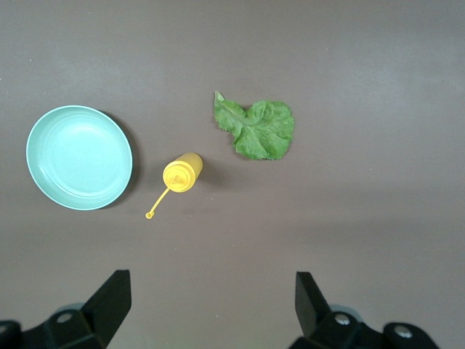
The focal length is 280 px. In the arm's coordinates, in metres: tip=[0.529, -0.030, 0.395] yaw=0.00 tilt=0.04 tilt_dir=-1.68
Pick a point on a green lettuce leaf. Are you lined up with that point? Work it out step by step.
Green lettuce leaf: pixel (262, 130)
Going straight down, the gripper lands at: (227, 174)
Offset right in the picture ~ 0.067 m
Offset up in the picture ~ 0.085 m
Picture right, in the arm's axes = (cos(yaw), sin(yaw)) = (cos(0.00), sin(0.00)) = (1.000, 0.000)
Picture up, in the arm's axes = (-sin(yaw), cos(yaw)) = (0.000, 1.000)
Move = offset right * picture right + offset up * picture up = 0.067 * (1.000, 0.000) + 0.085 * (0.000, 1.000) = (0.067, 0.085) m
Goal = tip + move = (0.529, -0.030) + (0.067, 0.085) = (0.596, 0.055) m
Length of the move = sqrt(0.067**2 + 0.085**2) = 0.108 m
Lined up (within 0.02 m)? 0.108 >= 0.02, so no
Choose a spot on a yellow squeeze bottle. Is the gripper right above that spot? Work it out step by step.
Yellow squeeze bottle: pixel (182, 172)
Going straight down, the gripper lands at: (227, 174)
Offset right in the picture ~ -0.062 m
Offset up in the picture ~ 0.027 m
Picture right, in the arm's axes = (cos(yaw), sin(yaw)) = (cos(0.00), sin(0.00)) = (1.000, 0.000)
Picture up, in the arm's axes = (-sin(yaw), cos(yaw)) = (0.000, 1.000)
Move = offset right * picture right + offset up * picture up = -0.062 * (1.000, 0.000) + 0.027 * (0.000, 1.000) = (-0.062, 0.027) m
Goal = tip + move = (0.529, -0.030) + (-0.062, 0.027) = (0.467, -0.003) m
Length of the move = sqrt((-0.062)**2 + 0.027**2) = 0.068 m
Lined up (within 0.02 m)? 0.068 >= 0.02, so no
